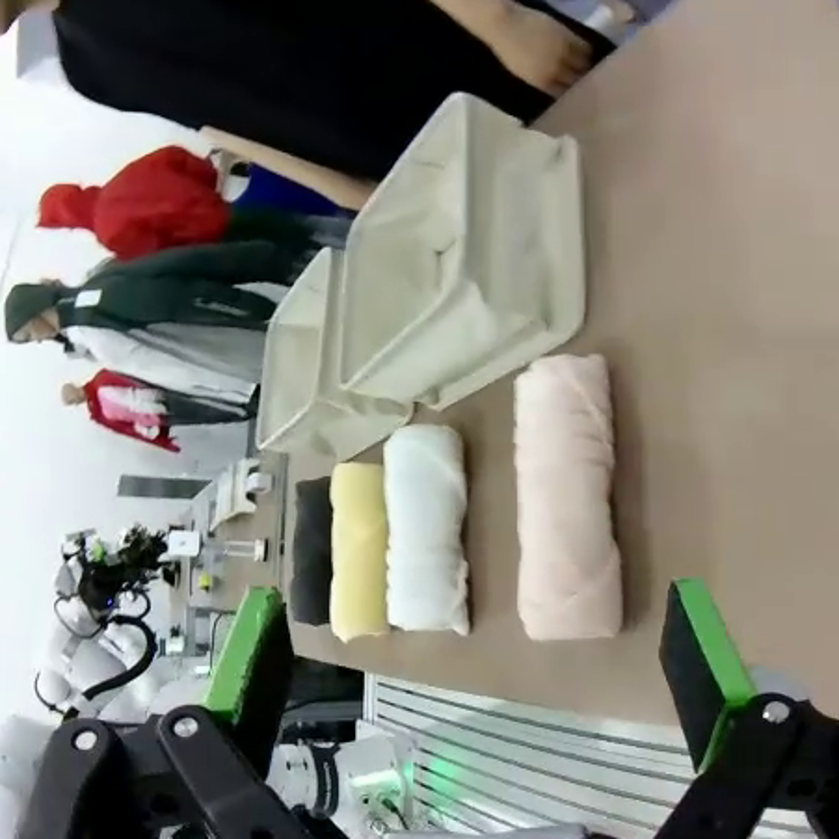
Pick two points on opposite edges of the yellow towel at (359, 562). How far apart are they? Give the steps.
Real size ≈ 21.0 cm
Edges: (359, 464), (359, 635)
Size in the image = 635 - 464 = 171 px
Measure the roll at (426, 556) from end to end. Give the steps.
Real size ≈ 20.4 cm
Edges: (423, 424), (429, 629)
Size in the image = √((429 - 423)² + (629 - 424)²) = 205 px
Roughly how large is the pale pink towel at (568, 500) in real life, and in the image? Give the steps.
Real size ≈ 21.0 cm
Edges: (566, 356), (570, 638)
Size in the image = √((570 - 566)² + (638 - 356)²) = 282 px
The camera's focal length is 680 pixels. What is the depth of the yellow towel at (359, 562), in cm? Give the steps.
Distance = focal length × real size / size in the image = 680 × 21.0 / 171 = 83.5 cm
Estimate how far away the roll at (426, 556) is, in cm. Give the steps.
Distance = focal length × real size / size in the image = 680 × 20.4 / 205 = 67.7 cm
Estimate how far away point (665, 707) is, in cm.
43.5
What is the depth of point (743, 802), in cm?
7.5
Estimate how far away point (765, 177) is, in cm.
42.5
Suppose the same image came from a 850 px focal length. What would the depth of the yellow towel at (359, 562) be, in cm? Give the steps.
Distance = focal length × real size / size in the image = 850 × 21.0 / 171 = 104.4 cm
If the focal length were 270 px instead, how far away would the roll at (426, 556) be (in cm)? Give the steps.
Distance = focal length × real size / size in the image = 270 × 20.4 / 205 = 26.9 cm
